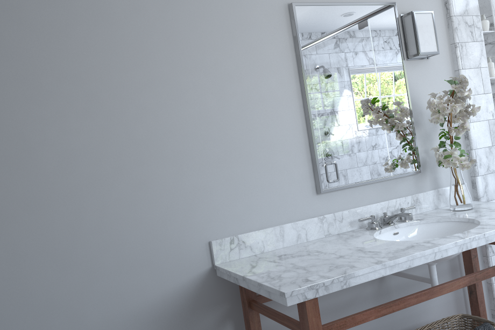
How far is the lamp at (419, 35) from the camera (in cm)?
273.5
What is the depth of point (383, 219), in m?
2.46
